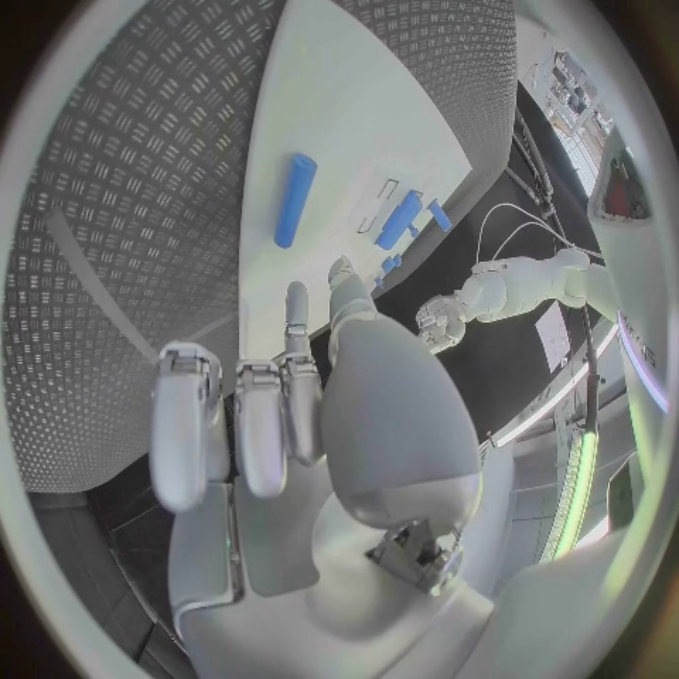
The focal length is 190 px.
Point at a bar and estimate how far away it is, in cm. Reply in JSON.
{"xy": [294, 198], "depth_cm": 9.8}
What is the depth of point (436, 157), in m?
0.166
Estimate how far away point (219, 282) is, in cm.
13.3
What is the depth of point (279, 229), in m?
0.114
